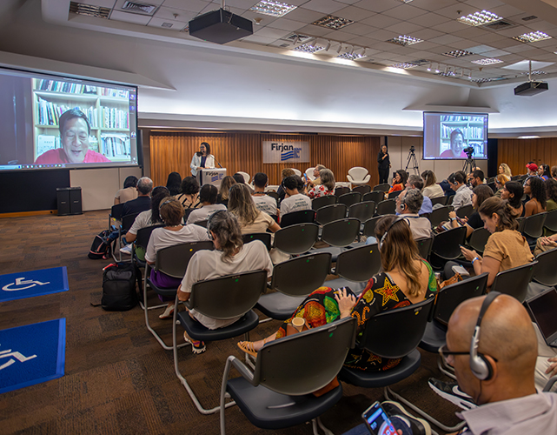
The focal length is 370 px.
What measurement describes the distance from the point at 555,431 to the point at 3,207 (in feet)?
41.7

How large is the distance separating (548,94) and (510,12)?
8.94 metres

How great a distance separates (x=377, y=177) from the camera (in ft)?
59.3

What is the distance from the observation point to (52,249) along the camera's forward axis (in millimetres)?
6906

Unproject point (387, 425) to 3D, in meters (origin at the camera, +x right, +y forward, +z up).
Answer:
(0.34, 1.14, -0.64)

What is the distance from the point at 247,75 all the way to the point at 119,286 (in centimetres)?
801

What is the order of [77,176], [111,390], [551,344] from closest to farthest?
[551,344] → [111,390] → [77,176]

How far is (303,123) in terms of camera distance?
13.6 metres

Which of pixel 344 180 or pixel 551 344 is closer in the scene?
pixel 551 344

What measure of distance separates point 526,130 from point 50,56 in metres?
17.3

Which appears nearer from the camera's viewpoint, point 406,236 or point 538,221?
point 406,236

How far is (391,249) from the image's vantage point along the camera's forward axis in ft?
6.99

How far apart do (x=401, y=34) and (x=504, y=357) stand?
29.5 feet

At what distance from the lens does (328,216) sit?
19.1ft

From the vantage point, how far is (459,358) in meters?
0.94

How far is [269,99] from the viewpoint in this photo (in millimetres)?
12078

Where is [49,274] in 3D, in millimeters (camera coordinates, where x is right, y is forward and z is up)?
(-3344, 5410, -833)

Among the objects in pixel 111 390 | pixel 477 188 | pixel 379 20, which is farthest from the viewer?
pixel 379 20

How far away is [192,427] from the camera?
2318 mm

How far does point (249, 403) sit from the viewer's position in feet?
5.94

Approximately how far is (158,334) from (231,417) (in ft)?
4.83

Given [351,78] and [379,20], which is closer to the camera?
[379,20]

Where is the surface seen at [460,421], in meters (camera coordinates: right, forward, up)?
(1.19, 2.40, -1.33)
